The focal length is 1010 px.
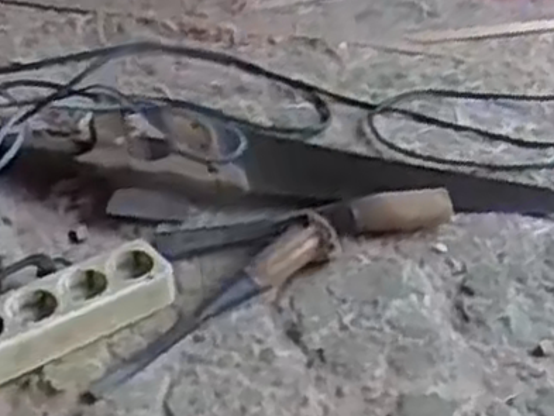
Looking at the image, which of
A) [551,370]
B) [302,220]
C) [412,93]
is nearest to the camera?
[551,370]

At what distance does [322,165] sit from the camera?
107.6 cm

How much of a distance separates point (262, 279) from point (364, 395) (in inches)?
5.62

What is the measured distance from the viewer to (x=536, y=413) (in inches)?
31.33

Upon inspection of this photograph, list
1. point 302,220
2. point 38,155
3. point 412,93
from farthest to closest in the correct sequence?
point 412,93, point 38,155, point 302,220

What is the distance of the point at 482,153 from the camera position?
1.11 m

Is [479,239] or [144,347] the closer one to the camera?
[144,347]

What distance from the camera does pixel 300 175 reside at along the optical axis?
1049 millimetres

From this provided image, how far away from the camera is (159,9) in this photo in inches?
53.66

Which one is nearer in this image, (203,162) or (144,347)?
(144,347)

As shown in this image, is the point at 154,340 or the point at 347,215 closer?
the point at 154,340

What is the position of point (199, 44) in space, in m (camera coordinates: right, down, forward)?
(-0.097, -0.208, 1.298)

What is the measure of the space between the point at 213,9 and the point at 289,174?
1.406 feet

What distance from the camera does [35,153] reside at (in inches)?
41.54

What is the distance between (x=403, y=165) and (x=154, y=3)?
46.5 cm

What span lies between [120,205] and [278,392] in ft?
0.89

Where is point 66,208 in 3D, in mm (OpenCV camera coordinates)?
(-202, -1, 1011)

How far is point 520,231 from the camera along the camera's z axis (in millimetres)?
996

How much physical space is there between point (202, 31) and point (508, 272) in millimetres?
569

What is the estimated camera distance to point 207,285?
929 millimetres

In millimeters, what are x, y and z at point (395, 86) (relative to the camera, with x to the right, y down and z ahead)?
(145, -148, 1230)

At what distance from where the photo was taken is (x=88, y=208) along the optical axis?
100.6 centimetres

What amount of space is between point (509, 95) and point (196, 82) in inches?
14.85
